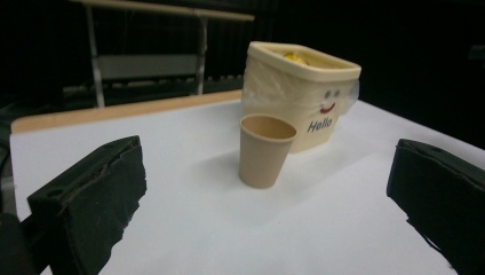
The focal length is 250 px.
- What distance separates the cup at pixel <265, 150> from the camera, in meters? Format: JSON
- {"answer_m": 0.297}
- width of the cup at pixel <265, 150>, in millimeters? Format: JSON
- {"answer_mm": 59}
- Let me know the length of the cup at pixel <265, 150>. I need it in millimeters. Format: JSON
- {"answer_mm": 98}
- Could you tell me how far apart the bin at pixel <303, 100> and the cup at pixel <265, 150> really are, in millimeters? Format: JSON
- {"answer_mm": 123}
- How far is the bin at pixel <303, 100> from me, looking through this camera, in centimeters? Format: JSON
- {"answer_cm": 37.3}
